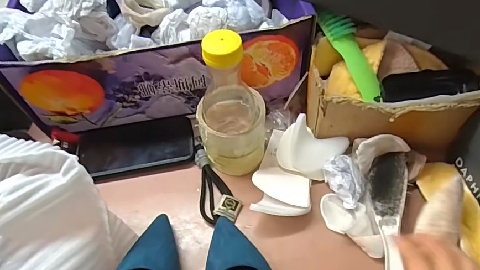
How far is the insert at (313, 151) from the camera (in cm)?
44.2
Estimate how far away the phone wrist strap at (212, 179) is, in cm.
44.2
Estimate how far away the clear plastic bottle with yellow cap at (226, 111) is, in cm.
39.8
